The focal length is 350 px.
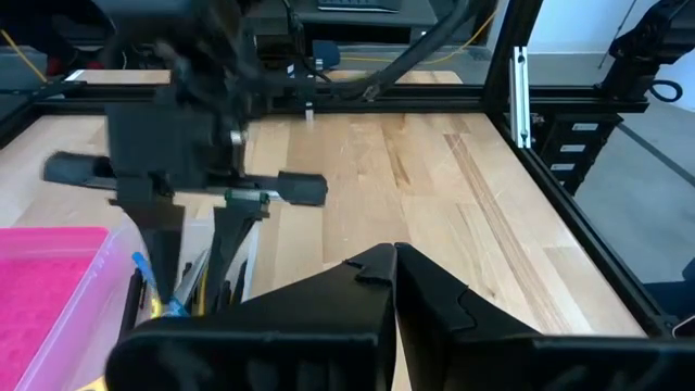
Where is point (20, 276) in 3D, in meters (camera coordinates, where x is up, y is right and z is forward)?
(-0.071, -0.304, 0.321)

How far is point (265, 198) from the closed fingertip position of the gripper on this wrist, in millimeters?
139

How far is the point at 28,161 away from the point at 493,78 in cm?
67.2

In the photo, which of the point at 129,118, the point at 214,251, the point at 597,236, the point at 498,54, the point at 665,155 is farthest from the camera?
the point at 665,155

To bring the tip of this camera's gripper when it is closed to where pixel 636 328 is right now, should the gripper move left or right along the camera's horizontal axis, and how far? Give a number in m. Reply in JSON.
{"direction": "right", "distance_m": 0.244}

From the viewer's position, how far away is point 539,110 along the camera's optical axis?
59.6cm

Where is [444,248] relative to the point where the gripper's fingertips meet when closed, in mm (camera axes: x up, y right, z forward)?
(-33, 88, 260)

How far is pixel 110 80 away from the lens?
600mm

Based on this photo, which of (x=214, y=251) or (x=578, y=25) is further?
(x=578, y=25)

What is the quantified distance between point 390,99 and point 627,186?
181.1cm

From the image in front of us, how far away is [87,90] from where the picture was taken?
21.99 inches

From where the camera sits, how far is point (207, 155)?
203 millimetres

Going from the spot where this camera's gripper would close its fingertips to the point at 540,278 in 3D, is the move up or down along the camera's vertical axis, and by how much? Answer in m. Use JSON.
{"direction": "down", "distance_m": 0.059}

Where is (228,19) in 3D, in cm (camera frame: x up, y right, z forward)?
(10.4, -7.1, 20.1)

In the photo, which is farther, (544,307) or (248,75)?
(544,307)

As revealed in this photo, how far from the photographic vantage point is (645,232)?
60.26 inches

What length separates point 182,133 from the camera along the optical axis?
0.19m

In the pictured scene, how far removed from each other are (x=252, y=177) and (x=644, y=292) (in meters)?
0.37

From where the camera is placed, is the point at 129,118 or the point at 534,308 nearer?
the point at 129,118

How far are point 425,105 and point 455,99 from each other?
0.190 feet

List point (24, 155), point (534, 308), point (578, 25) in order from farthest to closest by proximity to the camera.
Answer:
point (578, 25) > point (24, 155) > point (534, 308)

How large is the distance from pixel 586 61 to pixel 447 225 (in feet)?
11.98

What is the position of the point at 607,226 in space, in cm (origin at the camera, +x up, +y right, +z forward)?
(-12.2, 114.6, 155.4)

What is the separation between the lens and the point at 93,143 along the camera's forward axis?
1.583ft

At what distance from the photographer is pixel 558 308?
320 mm

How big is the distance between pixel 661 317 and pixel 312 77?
0.54m

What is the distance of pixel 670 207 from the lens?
5.464ft
